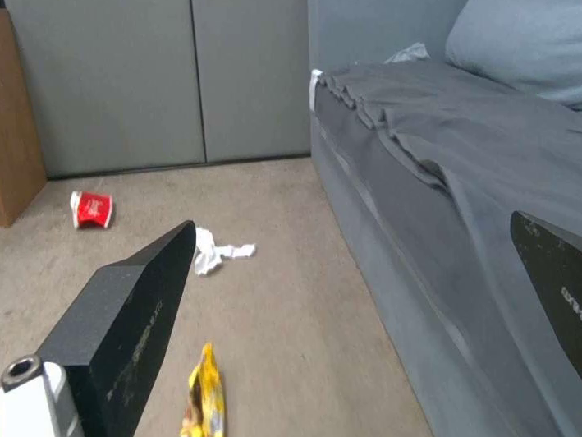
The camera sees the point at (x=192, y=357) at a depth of 27.1 in.
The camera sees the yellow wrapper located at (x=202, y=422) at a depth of 23.2 in.
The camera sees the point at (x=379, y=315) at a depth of 30.3 in.
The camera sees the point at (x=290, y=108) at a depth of 54.5 in.
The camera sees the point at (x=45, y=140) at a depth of 52.0 in.
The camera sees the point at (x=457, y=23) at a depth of 43.8 in.
